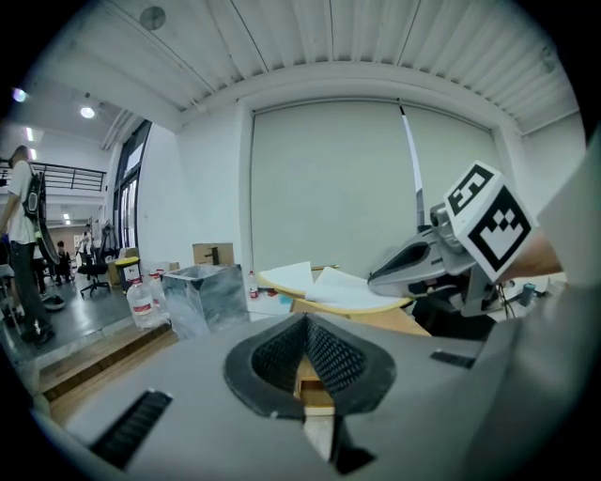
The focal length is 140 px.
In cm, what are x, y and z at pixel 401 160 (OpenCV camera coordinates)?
(101.0, -81.3, 114.6)

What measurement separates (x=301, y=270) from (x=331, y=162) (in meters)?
1.324

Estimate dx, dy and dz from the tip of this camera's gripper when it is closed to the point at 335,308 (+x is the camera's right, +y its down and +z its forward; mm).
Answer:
(38, 41, 69)

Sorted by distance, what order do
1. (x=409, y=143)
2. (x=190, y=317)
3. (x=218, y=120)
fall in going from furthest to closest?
(x=218, y=120)
(x=409, y=143)
(x=190, y=317)

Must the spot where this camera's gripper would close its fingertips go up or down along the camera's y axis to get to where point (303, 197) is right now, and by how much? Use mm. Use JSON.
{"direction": "up", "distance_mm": 461}

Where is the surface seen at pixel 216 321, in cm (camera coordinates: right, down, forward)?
(-63.3, 60.7, 86.3)

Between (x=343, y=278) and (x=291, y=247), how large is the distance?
3.845 feet

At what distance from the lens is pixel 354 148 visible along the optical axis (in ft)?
3.993

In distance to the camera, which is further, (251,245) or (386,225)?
(251,245)

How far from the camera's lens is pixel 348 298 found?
0.595ft

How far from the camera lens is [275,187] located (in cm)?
136.7

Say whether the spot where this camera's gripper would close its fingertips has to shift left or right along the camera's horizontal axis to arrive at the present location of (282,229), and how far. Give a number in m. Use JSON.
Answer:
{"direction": "left", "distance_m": 0.204}

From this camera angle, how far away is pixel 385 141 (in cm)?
115.4

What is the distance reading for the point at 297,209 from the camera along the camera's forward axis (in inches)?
52.92

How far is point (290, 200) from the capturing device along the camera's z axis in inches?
53.11

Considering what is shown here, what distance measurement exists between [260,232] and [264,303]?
0.734 metres

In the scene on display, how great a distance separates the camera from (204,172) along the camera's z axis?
1.312 metres

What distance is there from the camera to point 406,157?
3.714ft

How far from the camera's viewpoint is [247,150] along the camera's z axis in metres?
1.339

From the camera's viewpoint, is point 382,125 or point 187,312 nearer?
point 187,312

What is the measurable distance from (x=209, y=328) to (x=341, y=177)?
1.665 metres

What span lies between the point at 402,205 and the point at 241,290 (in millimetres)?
1757

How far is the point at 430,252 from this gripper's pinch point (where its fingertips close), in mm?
143

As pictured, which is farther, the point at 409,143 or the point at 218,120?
the point at 218,120

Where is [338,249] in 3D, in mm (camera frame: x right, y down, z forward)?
(346, 91, 1308)

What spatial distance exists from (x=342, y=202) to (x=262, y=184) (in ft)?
2.728

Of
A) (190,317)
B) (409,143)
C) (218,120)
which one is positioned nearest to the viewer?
(190,317)
